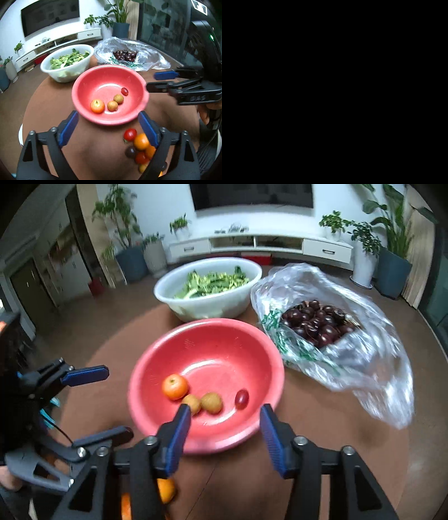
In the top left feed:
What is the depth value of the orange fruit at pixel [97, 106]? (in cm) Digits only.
20.5

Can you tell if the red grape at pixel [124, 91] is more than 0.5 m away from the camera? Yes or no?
No.

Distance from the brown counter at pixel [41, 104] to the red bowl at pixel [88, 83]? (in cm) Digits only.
19.2

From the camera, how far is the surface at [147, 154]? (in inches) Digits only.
4.6

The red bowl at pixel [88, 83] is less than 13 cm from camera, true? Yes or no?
No.

